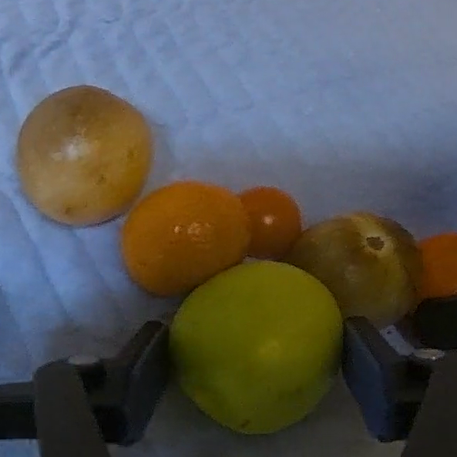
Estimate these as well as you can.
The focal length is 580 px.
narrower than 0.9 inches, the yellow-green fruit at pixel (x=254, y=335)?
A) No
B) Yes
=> A
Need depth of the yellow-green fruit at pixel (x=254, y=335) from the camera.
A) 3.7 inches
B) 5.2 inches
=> B
